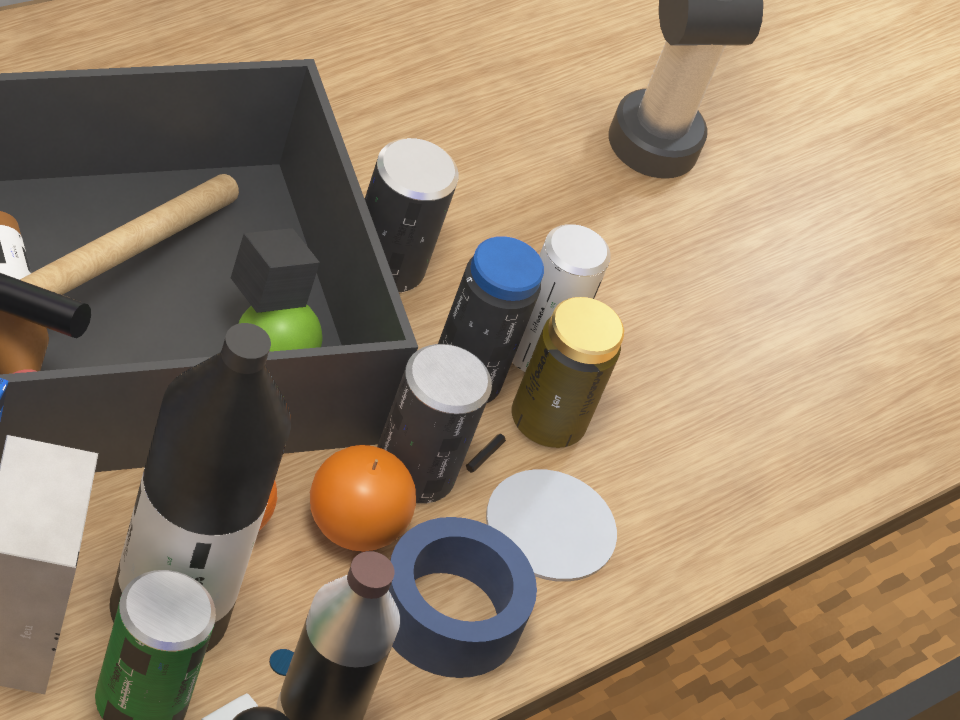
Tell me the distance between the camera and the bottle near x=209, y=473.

Roughly 195 cm from the viewpoint.

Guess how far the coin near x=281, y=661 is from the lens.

213 cm from the camera.

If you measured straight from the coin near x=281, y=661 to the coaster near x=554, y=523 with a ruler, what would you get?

Roughly 26 cm in a straight line.

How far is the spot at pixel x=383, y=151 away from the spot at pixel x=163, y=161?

Best guess: 20 cm.

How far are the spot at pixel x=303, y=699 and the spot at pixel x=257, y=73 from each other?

About 55 cm apart.

